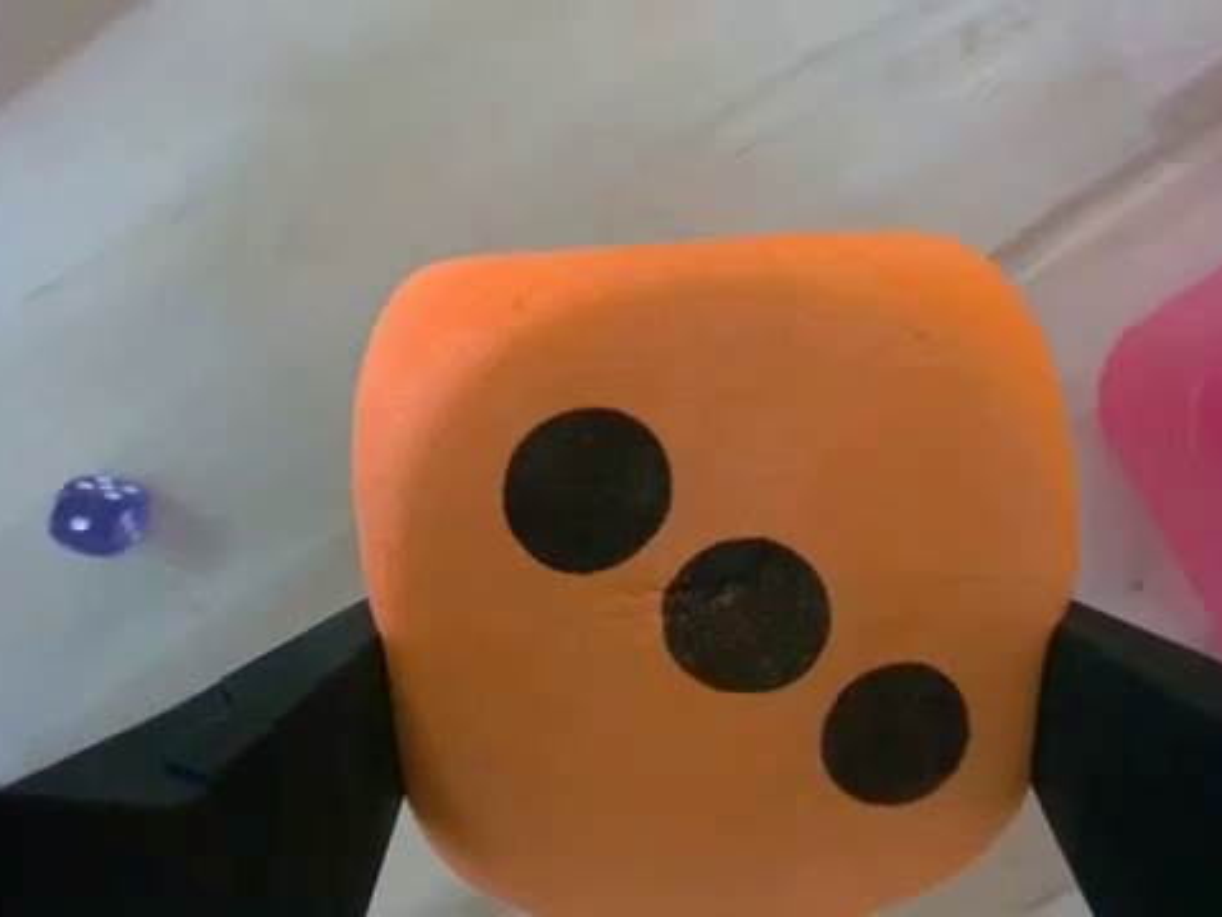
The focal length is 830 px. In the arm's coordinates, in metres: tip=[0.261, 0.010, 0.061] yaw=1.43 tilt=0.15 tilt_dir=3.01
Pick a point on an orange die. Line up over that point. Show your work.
Orange die: at (716, 482)
Spot straight below the gripper: (717, 610)
Error right in the image ≈ -0.002 m
Error up in the image ≈ 0.023 m
Image right, in the arm's axes = (cos(yaw), sin(yaw)) = (cos(1.43), sin(1.43)) = (0.140, 0.990)
Image up, in the arm's axes = (-sin(yaw), cos(yaw)) = (-0.990, 0.140)
Move = error right · image right + error up · image up = -0.002 · (0.140, 0.990) + 0.023 · (-0.990, 0.140) = (-0.023, 0.001) m
New position = tip + move = (0.261, 0.010) + (-0.023, 0.001) = (0.238, 0.011) m
Length of the move = √((-0.023)² + 0.001²) = 0.023 m
Lined up before the move (within 0.02 m)? 0.023 ≥ 0.02, so no
